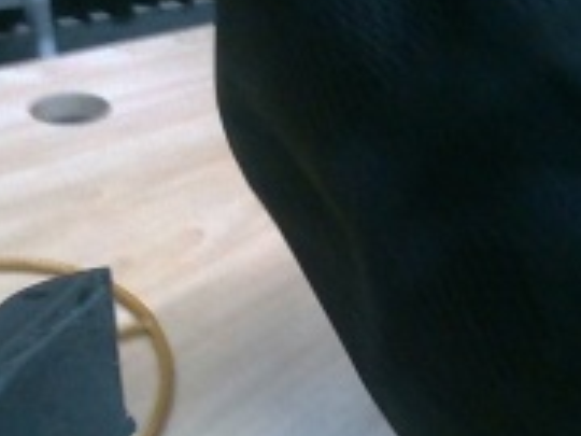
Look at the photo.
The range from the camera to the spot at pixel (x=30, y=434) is 7.6 cm.
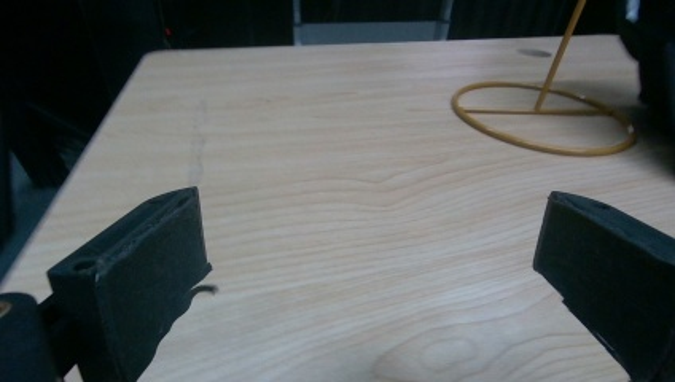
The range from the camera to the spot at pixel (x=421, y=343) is 14.4 cm.
